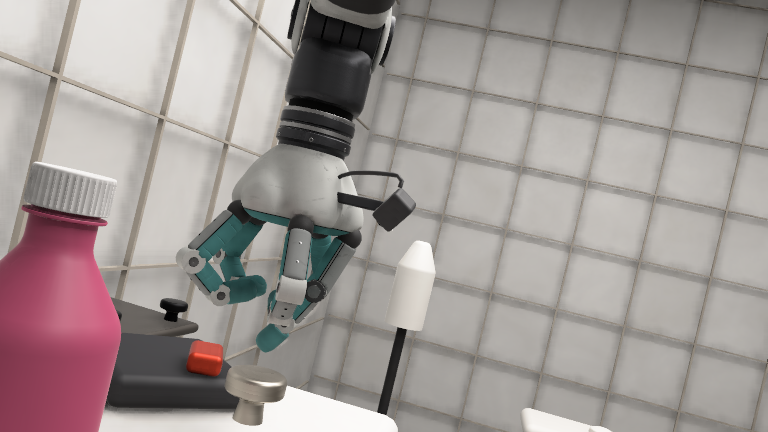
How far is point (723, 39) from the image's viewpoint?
109.50 inches

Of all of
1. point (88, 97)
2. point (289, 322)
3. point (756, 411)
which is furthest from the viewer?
point (756, 411)

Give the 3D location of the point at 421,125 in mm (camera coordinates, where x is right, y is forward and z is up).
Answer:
(181, 2995, 436)

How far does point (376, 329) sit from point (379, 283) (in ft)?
0.72

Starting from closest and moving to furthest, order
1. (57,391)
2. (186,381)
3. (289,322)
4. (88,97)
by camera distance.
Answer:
(57,391), (289,322), (186,381), (88,97)

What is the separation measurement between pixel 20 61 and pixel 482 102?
2.35 m

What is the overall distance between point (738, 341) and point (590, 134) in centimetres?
110.9

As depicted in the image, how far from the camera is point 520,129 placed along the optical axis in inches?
114.75

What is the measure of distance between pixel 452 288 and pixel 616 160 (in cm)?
95.3

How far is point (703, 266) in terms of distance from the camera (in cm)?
275.0

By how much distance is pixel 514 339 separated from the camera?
2.87 metres

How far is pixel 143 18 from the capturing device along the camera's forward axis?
1.13 meters

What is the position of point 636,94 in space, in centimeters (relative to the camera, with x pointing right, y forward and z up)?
(115.2, 283.3, 55.4)

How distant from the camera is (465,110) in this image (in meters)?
2.96

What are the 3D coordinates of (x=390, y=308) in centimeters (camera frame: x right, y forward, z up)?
(1.6, 156.6, -23.3)

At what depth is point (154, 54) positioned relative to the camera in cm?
118.6

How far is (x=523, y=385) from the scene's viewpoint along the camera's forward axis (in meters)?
2.86

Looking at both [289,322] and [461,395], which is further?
[461,395]

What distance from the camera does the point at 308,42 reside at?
464 millimetres

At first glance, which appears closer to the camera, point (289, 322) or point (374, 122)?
point (289, 322)

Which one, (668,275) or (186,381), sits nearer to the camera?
(186,381)

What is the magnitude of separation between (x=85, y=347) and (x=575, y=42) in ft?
9.72

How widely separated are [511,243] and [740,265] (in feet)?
3.24
